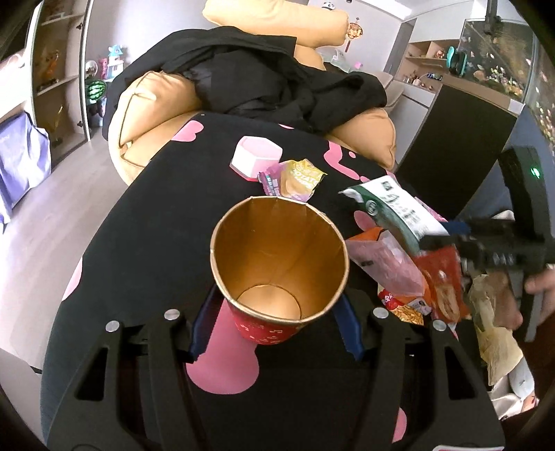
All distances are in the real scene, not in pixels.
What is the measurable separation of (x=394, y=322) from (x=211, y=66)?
0.526 meters

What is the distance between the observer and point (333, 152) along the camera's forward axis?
1.350ft

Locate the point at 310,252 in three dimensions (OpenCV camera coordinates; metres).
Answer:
(0.020, 0.018, 0.123)

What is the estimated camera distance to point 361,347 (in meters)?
0.062

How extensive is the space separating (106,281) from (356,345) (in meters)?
0.175

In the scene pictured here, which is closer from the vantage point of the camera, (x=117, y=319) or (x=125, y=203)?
(x=117, y=319)

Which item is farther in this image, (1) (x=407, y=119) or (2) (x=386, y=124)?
(1) (x=407, y=119)

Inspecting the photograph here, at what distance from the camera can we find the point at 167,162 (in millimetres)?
239

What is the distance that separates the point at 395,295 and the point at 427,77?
3.270 m

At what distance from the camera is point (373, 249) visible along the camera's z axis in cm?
19.0

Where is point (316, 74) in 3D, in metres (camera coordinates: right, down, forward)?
(0.126, -0.455, 0.537)

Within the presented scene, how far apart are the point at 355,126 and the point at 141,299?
0.550 metres

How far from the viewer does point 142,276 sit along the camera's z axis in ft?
0.462

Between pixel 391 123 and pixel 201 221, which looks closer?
pixel 201 221

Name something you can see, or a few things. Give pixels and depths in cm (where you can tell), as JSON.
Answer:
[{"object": "black garment", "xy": [277, 72], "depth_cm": 45.8}, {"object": "clear pink plastic bag", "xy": [385, 263]}, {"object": "orange snack packet", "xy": [440, 278]}, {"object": "tan sofa", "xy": [149, 103], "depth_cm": 33.3}]

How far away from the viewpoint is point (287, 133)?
1.248 ft

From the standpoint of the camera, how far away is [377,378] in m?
0.043

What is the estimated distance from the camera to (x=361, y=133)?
0.472 meters
